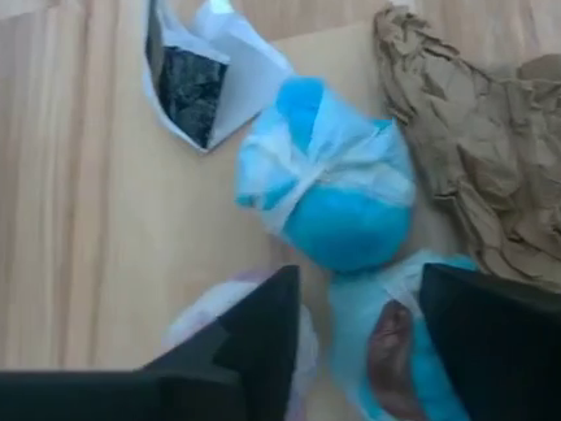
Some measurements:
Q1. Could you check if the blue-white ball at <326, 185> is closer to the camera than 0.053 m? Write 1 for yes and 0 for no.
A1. 0

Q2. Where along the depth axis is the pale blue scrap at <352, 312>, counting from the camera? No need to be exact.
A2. 0.11 m or so.

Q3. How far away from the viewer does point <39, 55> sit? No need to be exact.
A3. Roughly 0.17 m.

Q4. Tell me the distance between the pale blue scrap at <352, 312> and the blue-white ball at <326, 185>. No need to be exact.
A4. Around 0.04 m.

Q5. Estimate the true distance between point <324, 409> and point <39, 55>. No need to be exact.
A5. Roughly 0.16 m in a straight line.

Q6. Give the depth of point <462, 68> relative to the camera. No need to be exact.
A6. 0.12 m from the camera.

